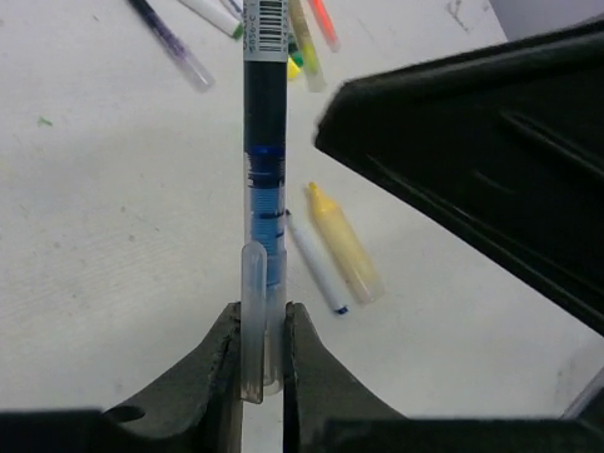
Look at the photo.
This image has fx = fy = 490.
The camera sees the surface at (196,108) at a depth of 13.9 in.
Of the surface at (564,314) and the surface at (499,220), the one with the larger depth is the surface at (564,314).
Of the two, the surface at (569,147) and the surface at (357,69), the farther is the surface at (357,69).
